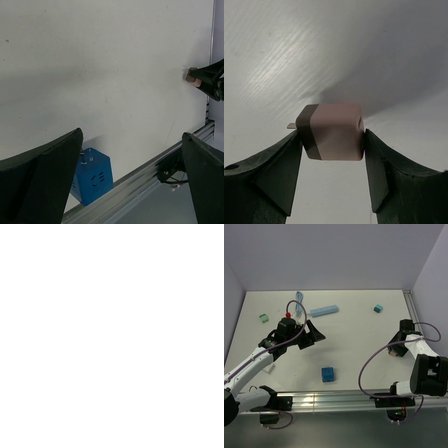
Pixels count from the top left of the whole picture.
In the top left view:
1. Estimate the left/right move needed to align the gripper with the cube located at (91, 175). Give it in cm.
Roughly 6.6 cm left.
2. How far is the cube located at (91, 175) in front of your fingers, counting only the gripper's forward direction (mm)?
The cube located at (91, 175) is 19 mm ahead.
